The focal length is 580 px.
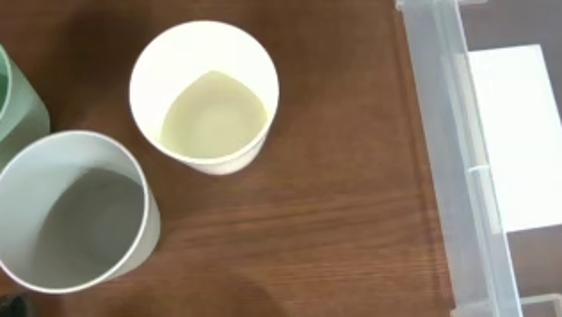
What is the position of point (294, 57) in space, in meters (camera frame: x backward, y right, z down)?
(-0.395, 0.010, -0.069)

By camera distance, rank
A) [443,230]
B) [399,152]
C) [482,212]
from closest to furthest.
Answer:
1. [482,212]
2. [443,230]
3. [399,152]

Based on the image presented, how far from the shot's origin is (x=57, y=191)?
1.123 ft

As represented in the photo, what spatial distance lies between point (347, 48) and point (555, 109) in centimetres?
14.9

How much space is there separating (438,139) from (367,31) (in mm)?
105

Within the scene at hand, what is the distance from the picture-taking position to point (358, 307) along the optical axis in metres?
0.357

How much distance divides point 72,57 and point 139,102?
0.116 metres

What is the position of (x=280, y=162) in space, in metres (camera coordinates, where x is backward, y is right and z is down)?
(-0.378, 0.000, 0.002)

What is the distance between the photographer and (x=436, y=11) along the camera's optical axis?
0.858 feet

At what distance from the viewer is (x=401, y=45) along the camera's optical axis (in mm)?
397

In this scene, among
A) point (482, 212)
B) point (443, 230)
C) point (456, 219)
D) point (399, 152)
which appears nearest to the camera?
point (482, 212)

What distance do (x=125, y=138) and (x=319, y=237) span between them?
0.461 feet

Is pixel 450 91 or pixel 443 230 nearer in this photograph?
pixel 450 91

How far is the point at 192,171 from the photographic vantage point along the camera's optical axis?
37.6 cm

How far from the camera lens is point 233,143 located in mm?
371

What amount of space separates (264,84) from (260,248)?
103 mm

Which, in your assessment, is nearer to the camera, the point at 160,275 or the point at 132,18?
the point at 160,275

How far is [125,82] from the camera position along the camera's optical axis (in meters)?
0.392

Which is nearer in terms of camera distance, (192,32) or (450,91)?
(450,91)

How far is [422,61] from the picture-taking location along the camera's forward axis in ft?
1.162

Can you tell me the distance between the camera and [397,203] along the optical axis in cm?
37.2

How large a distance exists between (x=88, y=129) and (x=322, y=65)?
6.32 inches

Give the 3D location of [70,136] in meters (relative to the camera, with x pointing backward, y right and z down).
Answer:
(-0.295, -0.104, -0.012)
